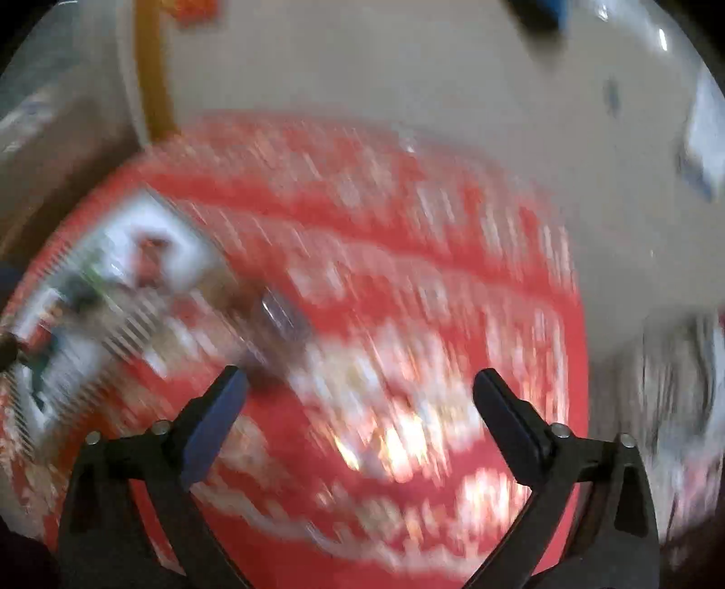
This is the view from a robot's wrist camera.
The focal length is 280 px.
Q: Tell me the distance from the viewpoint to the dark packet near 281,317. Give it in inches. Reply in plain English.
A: The dark packet near 281,317 appears at a camera distance of 9.2 in.
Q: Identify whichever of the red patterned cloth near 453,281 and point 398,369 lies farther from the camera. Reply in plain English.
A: Between point 398,369 and the red patterned cloth near 453,281, the one that lies farther from the camera is the red patterned cloth near 453,281.
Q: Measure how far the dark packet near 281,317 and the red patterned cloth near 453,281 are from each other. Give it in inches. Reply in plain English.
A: Taking depth into account, the dark packet near 281,317 and the red patterned cloth near 453,281 are 6.8 in apart.
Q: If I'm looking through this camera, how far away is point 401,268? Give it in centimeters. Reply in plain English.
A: The estimated depth of point 401,268 from the camera is 27.9 cm.
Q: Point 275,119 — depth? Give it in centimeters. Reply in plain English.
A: From the viewpoint of this photo, point 275,119 is 47.9 cm away.
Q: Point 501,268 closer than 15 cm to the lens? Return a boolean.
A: false
